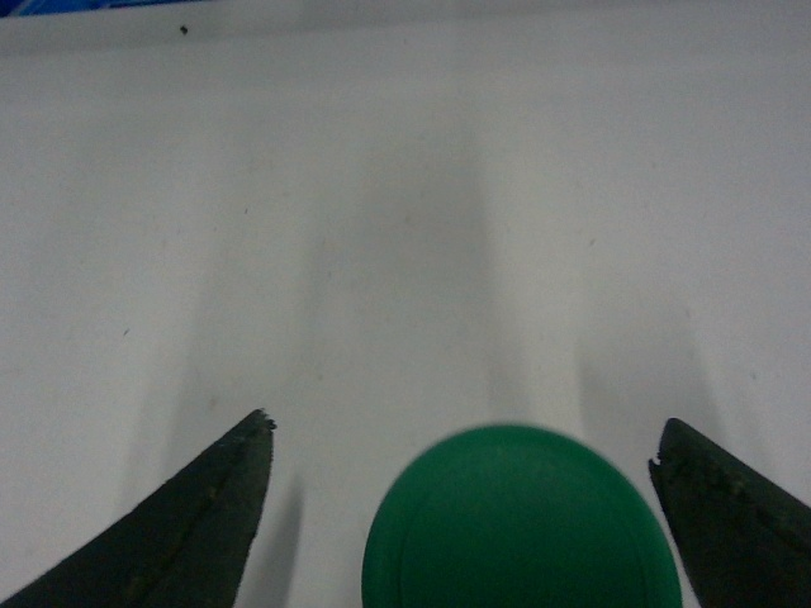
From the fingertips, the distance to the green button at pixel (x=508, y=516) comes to 1.0 in.
